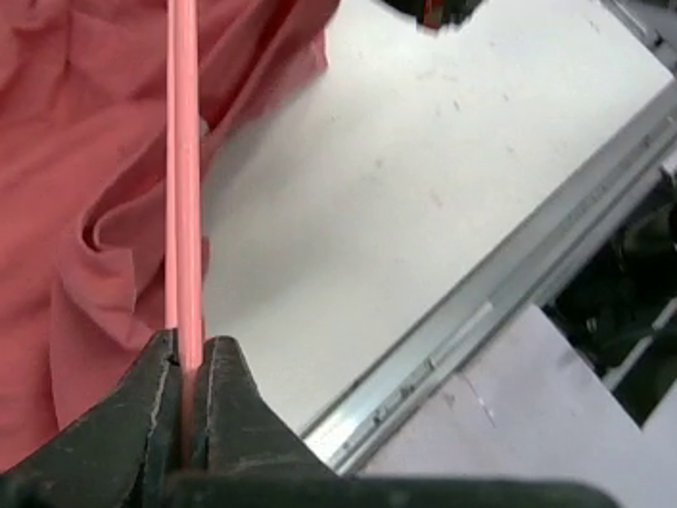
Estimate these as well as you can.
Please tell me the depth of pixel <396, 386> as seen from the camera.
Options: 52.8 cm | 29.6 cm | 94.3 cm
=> 52.8 cm
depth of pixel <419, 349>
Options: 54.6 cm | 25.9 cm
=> 54.6 cm
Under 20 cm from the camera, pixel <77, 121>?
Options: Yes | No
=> No
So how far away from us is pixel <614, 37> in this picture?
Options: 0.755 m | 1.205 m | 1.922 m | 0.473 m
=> 0.755 m
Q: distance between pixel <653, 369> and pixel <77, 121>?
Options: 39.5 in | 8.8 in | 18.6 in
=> 18.6 in
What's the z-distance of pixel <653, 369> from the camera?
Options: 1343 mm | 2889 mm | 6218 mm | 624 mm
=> 624 mm
